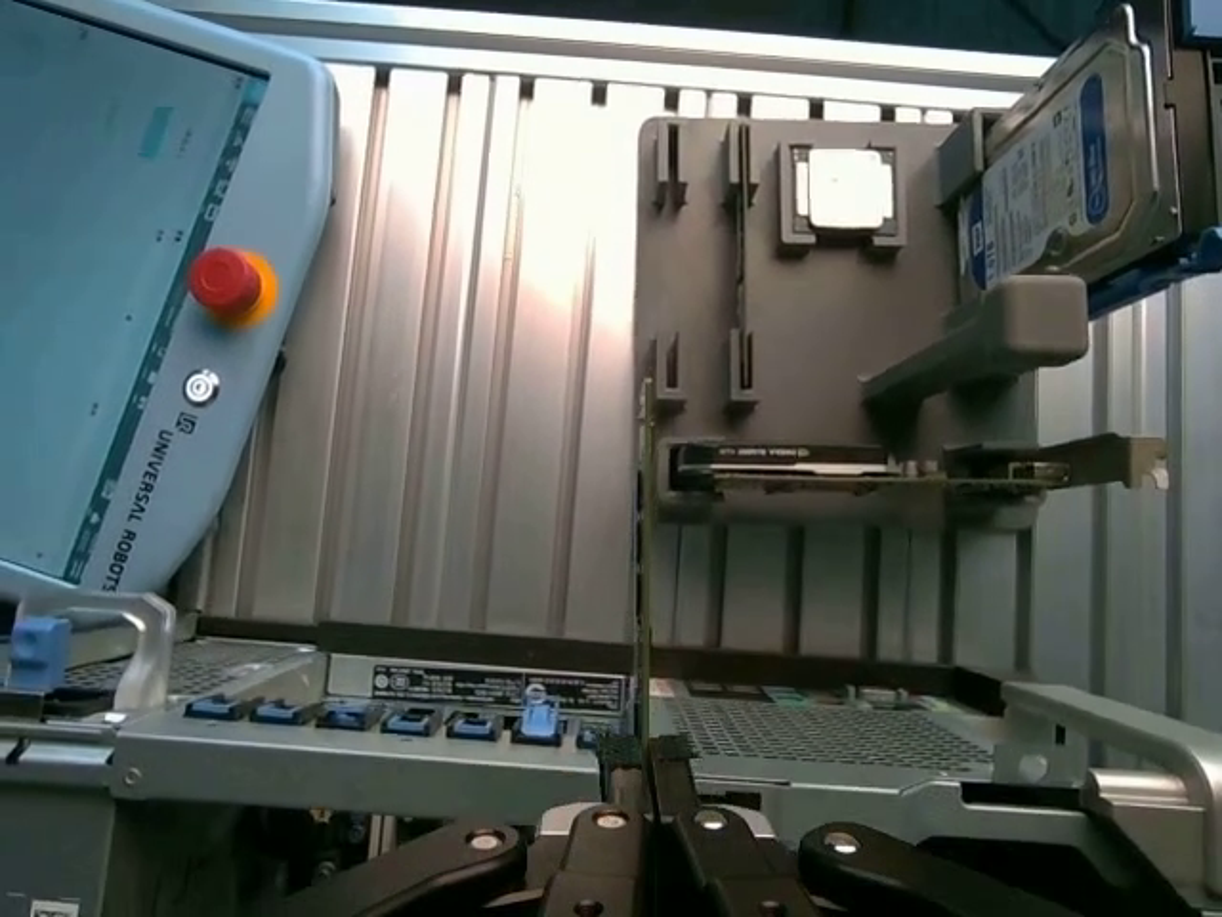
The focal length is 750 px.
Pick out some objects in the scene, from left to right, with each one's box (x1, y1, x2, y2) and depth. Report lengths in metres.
- metal server chassis: [0, 598, 1222, 917], 0.220 m
- silver hard drive: [959, 4, 1180, 300], 0.292 m

